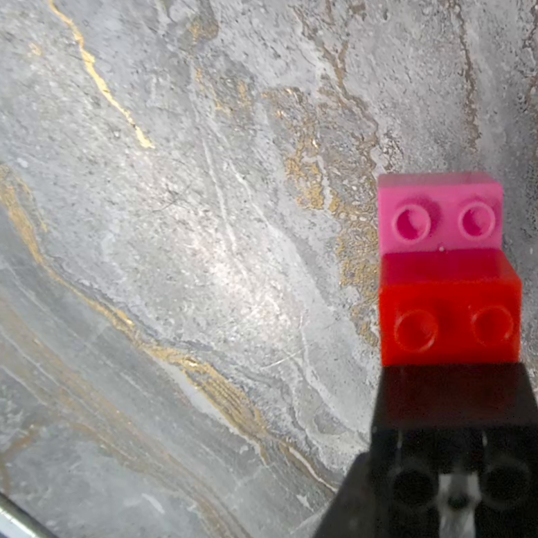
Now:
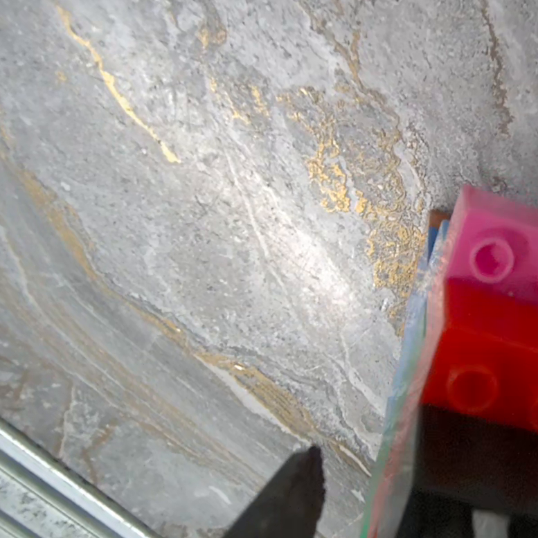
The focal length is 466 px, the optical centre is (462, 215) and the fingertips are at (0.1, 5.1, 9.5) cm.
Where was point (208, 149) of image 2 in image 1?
[185, 137]
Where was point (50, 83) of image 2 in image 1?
[22, 56]
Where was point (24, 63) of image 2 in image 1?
out of view
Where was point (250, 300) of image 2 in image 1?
[211, 292]
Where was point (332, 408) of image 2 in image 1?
[285, 408]
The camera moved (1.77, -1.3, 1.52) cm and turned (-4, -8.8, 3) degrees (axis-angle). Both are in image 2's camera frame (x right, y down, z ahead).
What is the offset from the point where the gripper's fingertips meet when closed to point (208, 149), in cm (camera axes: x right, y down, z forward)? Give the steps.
Same point in image 1: (185, 137)
Lens distortion: small
Corrected for the turn = (185, 137) rotated by (4, 8.8, -3) degrees = (267, 122)
Disparity in x = 267 - 208 = 59 px
Pixels from centre = 267 - 462 = -195 px
Depth = (focal length * move right - pixels from centre * move ahead) / disparity = (466 * 1.77 - (-195) * 1.52) / 59 = (824.82 - (-296.4)) / 59 = 1121.22 / 59 = 19.0 cm
Right of the camera: about -10.4 cm
Down from the camera: about -2.5 cm
From the fingertips = (right, down, depth) - fingertips = (-10.4, -2.5, 19.0) - (0.1, 5.1, 9.5) = (-10.5, -7.6, 9.5) cm
Is that point where the fingertips would close? no
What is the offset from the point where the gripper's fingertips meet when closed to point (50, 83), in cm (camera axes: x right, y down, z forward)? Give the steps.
Same point in image 1: (22, 56)
Lens distortion: small
Corrected for the turn = (22, 56) rotated by (4, 8.8, -3) degrees = (126, 60)
Disparity in x = 126 - 50 = 76 px
Pixels from centre = 126 - 462 = -336 px
Depth = (focal length * move right - pixels from centre * move ahead) / disparity = (466 * 1.77 - (-336) * 1.52) / 76 = (824.82 - (-510.72)) / 76 = 1335.54 / 76 = 17.6 cm
Right of the camera: about -15.6 cm
Down from the camera: about -4.7 cm
From the fingertips = (right, down, depth) - fingertips = (-15.6, -4.7, 17.6) - (0.1, 5.1, 9.5) = (-15.7, -9.8, 8.1) cm
Is that point where the fingertips would close? no
